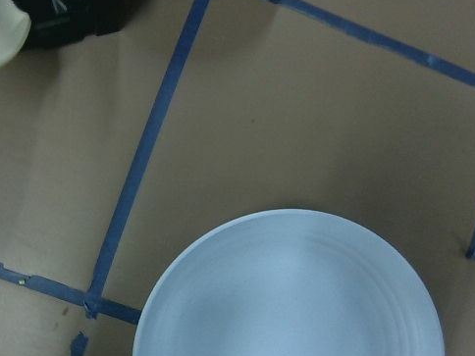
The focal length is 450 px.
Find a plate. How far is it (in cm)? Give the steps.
Location: (267, 329)
Edge pixels: (135, 335), (441, 335)
Apparent size = 441 - 135 = 306 px
Actual size ≈ 21.0 cm
Depth = focal length × actual size / apparent size = 450 × 21.0 / 306 = 30.9 cm
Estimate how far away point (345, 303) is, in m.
0.317
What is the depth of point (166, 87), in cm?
31.4
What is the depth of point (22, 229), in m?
0.306
